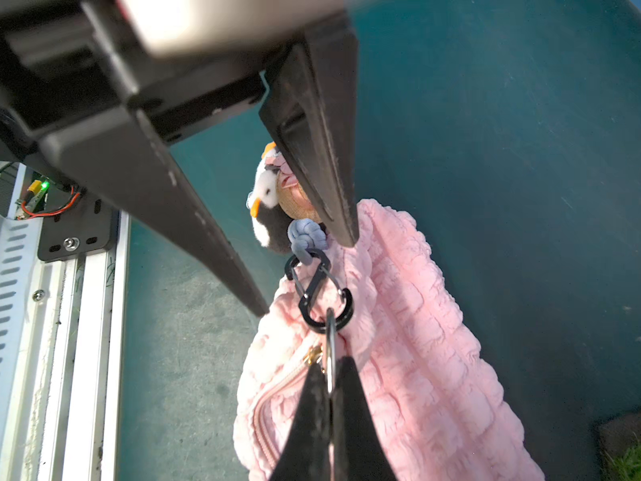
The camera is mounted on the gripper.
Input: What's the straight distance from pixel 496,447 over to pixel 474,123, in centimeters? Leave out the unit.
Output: 30.5
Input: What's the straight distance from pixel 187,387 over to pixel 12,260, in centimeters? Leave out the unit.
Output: 22.6
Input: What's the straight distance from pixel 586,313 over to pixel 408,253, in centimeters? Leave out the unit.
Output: 19.2
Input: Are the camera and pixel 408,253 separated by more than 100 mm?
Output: yes
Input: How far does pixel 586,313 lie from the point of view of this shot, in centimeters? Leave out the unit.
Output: 25.1
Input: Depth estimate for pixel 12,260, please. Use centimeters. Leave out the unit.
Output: 27.2
